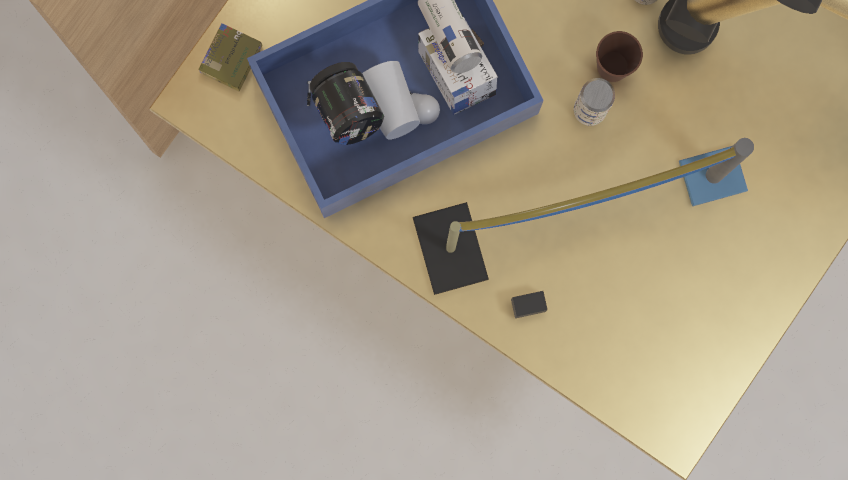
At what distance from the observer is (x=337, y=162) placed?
10.370 feet

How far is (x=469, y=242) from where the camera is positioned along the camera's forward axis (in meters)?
3.137

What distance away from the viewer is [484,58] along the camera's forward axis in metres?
3.083

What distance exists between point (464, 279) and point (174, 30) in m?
0.707

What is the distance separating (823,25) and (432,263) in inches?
29.04

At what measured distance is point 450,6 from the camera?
10.046ft

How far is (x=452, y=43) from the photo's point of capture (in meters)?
3.038

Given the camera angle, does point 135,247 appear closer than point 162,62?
No

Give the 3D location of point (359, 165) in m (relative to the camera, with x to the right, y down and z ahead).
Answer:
(-0.102, -0.118, 3.161)

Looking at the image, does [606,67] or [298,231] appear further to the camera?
[298,231]

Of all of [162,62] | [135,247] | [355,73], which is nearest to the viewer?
[355,73]

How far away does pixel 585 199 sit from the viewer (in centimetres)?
297.1

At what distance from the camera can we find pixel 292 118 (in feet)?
10.394

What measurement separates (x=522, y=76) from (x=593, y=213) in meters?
0.254

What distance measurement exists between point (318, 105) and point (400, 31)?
9.33 inches

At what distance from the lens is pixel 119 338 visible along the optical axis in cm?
393.4

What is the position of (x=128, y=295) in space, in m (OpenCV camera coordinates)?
(-0.585, 0.110, 3.943)

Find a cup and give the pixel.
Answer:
(618, 56)
